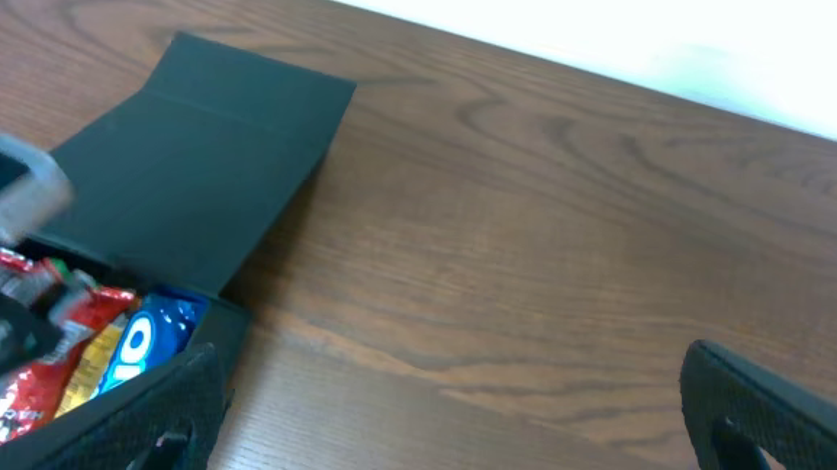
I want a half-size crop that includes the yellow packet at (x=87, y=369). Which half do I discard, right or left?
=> right
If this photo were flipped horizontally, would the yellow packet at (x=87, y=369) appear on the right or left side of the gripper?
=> right
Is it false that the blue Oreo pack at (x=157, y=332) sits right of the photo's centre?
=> yes
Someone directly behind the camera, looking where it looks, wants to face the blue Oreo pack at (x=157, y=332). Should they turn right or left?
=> left
